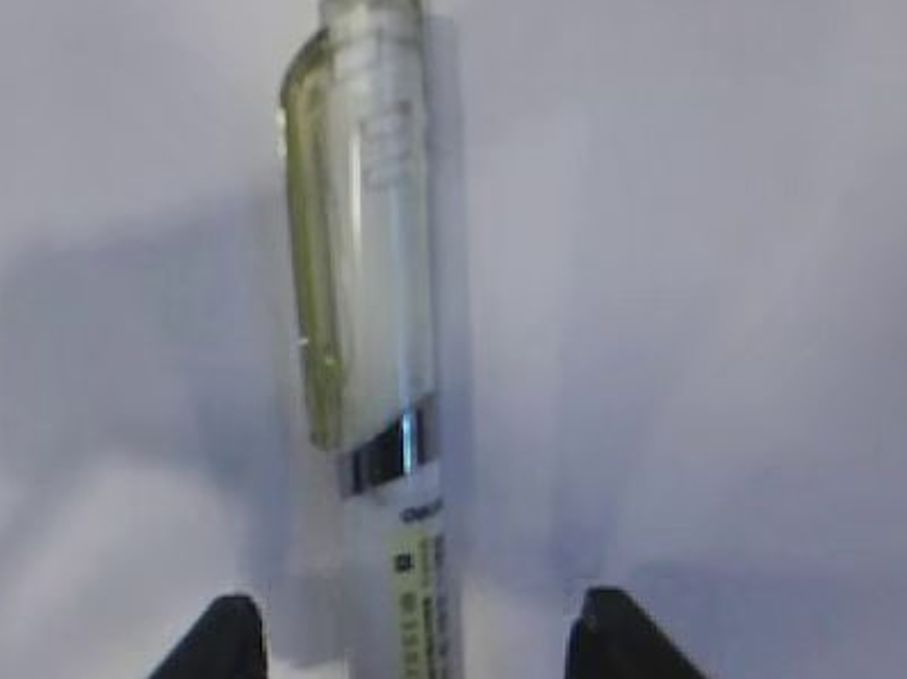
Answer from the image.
to point at the pen @ (354, 92) how must the gripper move in left right and up down
In cm, please.
0.5 centimetres left, 5.3 centimetres up
How far forward must the end effector still travel before its fingertips come level with the pen @ (354, 92)? In cm, please.
~2.4 centimetres
